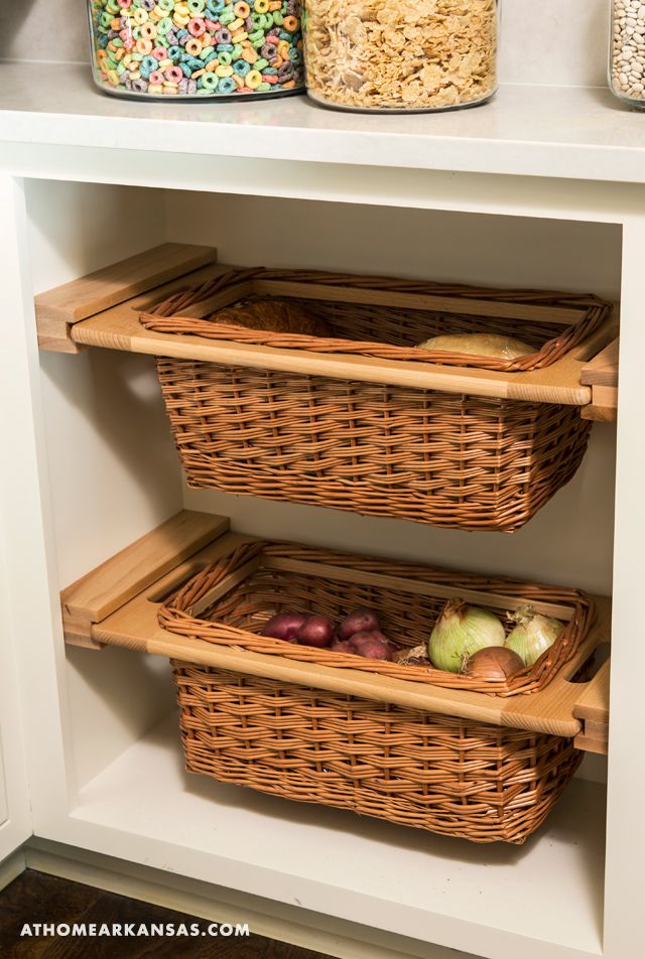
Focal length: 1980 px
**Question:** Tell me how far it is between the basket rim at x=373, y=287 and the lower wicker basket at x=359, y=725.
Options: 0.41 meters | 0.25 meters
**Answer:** 0.41 meters

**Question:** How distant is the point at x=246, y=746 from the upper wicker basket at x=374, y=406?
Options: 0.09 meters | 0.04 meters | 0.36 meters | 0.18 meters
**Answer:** 0.36 meters

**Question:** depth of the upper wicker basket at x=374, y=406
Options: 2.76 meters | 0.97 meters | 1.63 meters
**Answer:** 1.63 meters

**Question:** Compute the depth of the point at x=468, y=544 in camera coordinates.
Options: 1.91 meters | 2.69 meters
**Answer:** 1.91 meters

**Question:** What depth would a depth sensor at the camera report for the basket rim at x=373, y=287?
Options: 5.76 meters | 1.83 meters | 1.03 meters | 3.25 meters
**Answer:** 1.83 meters

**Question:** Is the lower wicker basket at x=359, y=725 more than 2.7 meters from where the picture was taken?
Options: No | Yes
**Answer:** No

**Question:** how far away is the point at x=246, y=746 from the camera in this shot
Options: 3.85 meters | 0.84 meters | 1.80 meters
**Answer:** 1.80 meters

